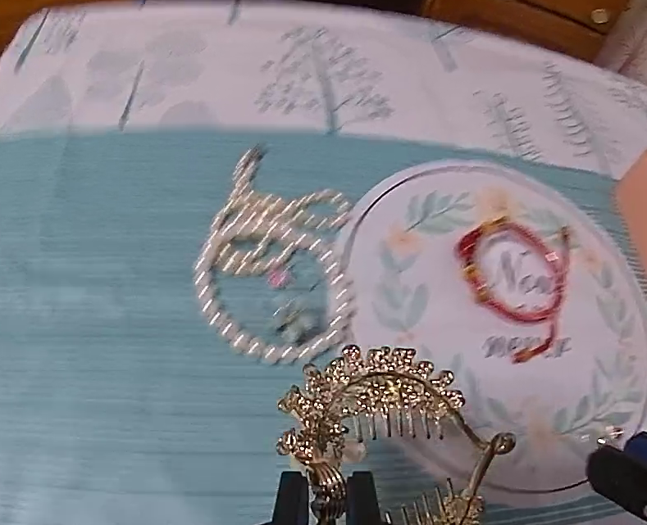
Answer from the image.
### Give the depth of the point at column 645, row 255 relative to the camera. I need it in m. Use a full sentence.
From the viewpoint of this photo, the point at column 645, row 255 is 0.289m away.

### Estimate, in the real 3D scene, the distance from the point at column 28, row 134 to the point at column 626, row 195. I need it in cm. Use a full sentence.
Taking depth into account, the point at column 28, row 134 and the point at column 626, row 195 are 39.7cm apart.

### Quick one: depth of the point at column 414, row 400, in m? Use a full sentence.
The point at column 414, row 400 lies at roughly 0.138m from the camera.

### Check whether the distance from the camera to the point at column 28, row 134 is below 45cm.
Yep

